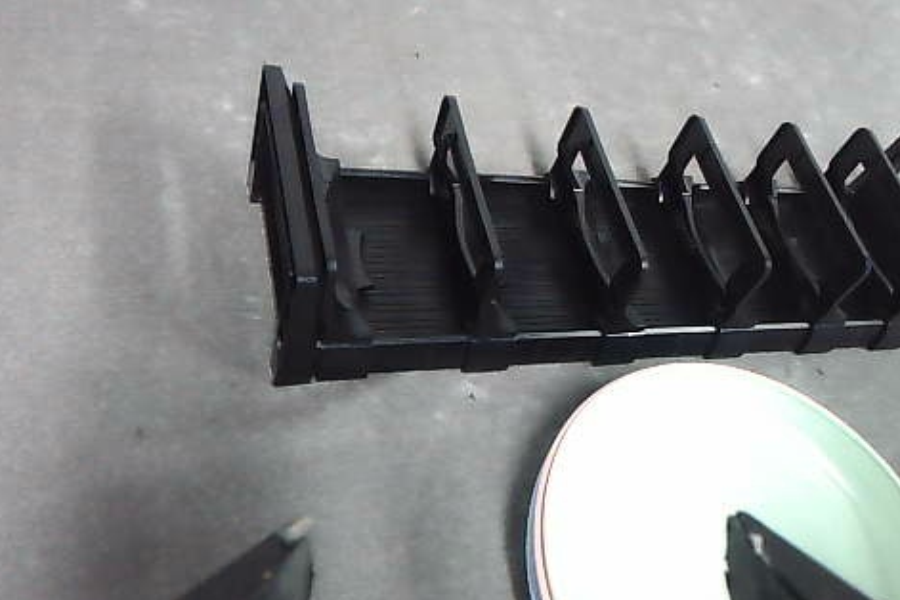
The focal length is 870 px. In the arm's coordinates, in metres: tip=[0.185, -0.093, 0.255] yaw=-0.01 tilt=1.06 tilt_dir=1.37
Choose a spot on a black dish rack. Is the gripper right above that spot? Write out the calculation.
Black dish rack: pixel (621, 247)
Where the gripper would land: below the picture
Offset right in the picture ≈ 0.101 m
Offset up in the picture ≈ 0.233 m
Picture right, in the arm's axes = (cos(yaw), sin(yaw)) = (cos(-0.01), sin(-0.01)) = (1.000, -0.010)
Picture up, in the arm's axes = (-sin(yaw), cos(yaw)) = (0.010, 1.000)
Move = offset right · picture right + offset up · picture up = 0.101 · (1.000, -0.010) + 0.233 · (0.010, 1.000) = (0.103, 0.232) m
Target = tip + move = (0.185, -0.093) + (0.103, 0.232) = (0.288, 0.139) m
Length of the move = √(0.103² + 0.232²) = 0.254 m
Lined up (within 0.02 m)? 0.254 ≥ 0.02, so no
